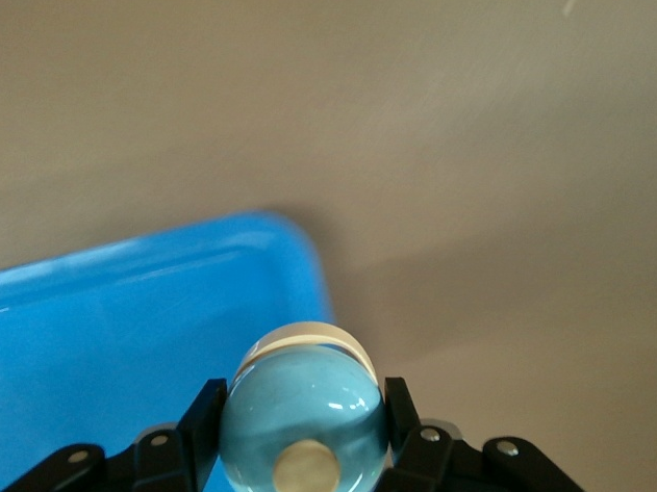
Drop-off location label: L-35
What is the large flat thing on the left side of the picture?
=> It looks like a blue plastic tray with a rounded corner.
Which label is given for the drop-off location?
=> The drop-off location label is L-35.
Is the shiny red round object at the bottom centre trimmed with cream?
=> It does have cream trim, but the round object is light blue, not red.
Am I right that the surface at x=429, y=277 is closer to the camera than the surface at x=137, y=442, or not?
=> no
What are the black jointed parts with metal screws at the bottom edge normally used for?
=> They are gripper fingers, normally used for grasping and holding things.
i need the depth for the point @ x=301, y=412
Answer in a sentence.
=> I'd say 12.2cm.
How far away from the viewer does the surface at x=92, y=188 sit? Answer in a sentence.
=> The camera is 23.2cm from the surface at x=92, y=188.
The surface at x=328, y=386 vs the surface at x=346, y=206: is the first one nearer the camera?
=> yes
